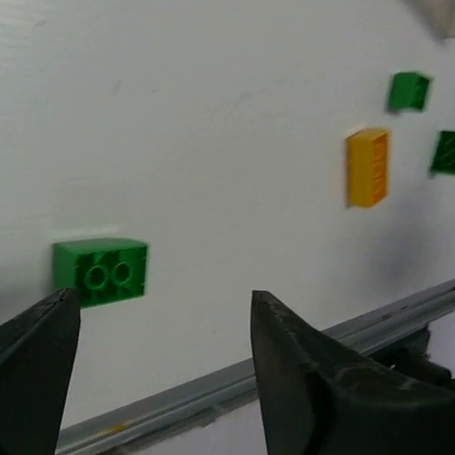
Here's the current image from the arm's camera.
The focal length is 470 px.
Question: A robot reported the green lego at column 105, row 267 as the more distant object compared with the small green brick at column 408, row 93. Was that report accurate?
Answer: no

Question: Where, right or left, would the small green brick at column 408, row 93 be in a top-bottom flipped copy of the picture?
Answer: right

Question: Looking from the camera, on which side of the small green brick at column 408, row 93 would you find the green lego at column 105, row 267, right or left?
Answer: left

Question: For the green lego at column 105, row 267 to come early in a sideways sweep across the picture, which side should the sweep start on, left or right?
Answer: left

